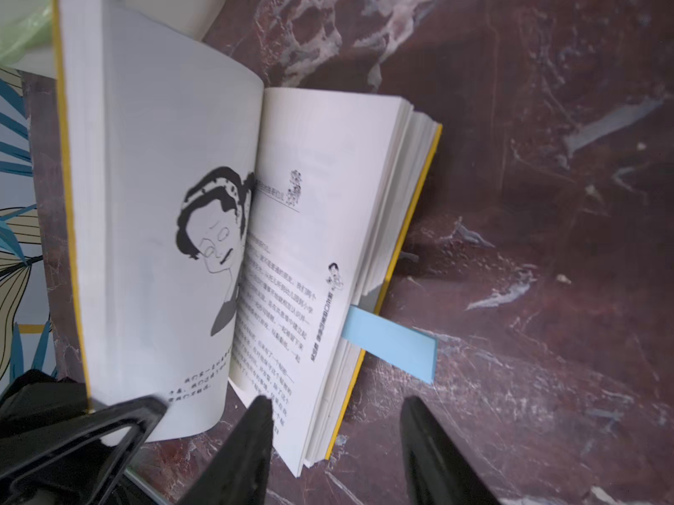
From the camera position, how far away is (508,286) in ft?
0.500

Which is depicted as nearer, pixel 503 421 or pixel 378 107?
pixel 378 107

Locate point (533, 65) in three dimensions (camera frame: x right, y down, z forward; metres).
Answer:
(0.095, -0.084, 0.136)

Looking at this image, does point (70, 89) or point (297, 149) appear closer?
point (70, 89)

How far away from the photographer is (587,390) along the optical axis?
0.141 metres

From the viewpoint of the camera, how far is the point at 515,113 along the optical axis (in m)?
0.142

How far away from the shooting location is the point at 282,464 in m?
0.254

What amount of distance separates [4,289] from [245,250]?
61.7 centimetres

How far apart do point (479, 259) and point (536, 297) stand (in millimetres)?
32

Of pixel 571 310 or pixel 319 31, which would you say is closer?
pixel 571 310

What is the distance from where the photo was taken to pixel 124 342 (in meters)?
0.138

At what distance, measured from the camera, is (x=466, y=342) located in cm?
16.6

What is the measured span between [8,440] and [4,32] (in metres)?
0.211

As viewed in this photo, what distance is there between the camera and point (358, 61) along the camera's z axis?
0.585 ft

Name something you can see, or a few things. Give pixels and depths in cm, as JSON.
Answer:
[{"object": "light blue sticky note", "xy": [390, 343], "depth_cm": 14.2}]

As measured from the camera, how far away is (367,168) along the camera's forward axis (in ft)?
0.446

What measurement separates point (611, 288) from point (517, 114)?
0.088m

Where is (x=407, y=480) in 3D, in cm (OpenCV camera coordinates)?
(2.2, 6.6, 8.9)
